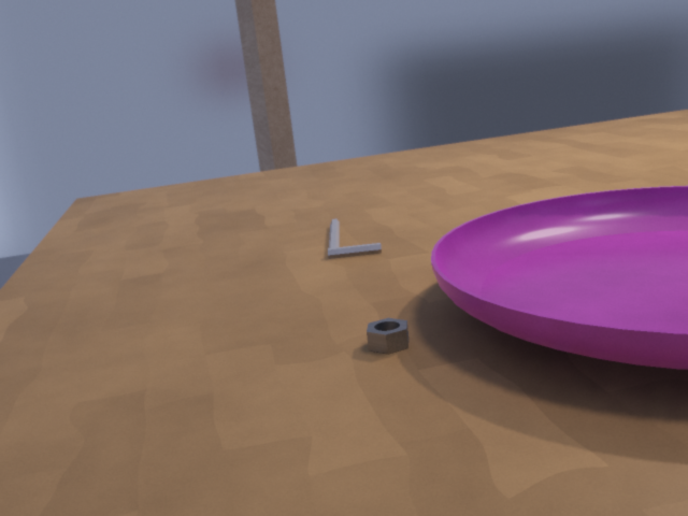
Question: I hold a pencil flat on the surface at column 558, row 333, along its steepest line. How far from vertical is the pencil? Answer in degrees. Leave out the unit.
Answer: 16

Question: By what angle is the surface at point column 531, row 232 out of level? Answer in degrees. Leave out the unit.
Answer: 35

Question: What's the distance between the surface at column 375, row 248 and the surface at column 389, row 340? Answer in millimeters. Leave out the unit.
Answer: 148

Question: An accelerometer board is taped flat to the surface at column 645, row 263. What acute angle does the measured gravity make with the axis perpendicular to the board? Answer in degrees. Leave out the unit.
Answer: 0

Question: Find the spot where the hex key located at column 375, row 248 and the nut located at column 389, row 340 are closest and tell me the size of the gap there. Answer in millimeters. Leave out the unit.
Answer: 130

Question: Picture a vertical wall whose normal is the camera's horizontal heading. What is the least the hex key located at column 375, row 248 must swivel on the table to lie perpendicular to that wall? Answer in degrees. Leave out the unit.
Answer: 2

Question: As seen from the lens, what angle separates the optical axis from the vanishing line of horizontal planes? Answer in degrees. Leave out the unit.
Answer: 16

